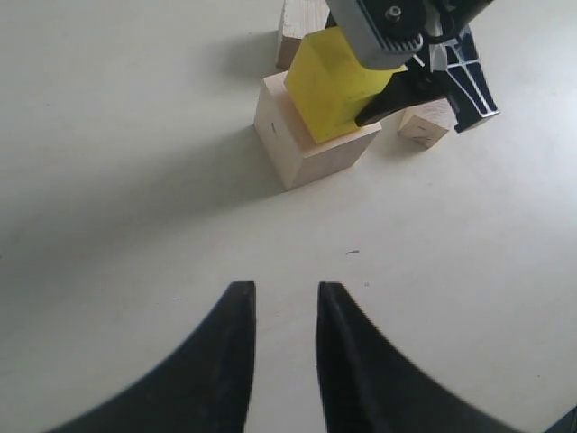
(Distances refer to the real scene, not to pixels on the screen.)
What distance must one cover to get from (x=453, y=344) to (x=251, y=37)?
371 millimetres

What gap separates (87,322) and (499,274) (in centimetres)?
37.8

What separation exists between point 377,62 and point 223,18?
0.953ft

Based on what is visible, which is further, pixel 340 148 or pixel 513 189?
pixel 513 189

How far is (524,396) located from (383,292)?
15.2cm

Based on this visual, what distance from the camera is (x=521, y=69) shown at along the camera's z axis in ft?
1.766

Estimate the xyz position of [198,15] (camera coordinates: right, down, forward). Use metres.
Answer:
(-0.096, -0.197, 0.487)

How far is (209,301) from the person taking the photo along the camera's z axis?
383 mm

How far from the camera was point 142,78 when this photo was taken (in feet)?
1.472

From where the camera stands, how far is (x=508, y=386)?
1.315 ft

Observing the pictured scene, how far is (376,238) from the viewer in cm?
43.0

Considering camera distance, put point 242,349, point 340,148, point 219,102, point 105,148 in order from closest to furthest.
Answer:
1. point 242,349
2. point 340,148
3. point 105,148
4. point 219,102

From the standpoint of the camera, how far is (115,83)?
442mm

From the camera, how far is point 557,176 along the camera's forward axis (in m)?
0.492

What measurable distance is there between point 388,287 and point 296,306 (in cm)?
8.9

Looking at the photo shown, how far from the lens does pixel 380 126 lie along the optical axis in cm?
38.3

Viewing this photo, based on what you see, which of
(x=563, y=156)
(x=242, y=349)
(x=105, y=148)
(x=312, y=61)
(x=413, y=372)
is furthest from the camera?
(x=563, y=156)

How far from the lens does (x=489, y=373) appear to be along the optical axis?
0.402m

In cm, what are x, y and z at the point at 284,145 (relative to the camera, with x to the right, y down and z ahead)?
(-0.2, -4.5, 39.0)

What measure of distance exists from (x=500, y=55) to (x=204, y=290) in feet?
1.451

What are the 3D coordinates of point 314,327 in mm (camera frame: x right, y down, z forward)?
(24, 115, 390)

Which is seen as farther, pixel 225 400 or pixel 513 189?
pixel 513 189

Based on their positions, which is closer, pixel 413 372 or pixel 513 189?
pixel 413 372
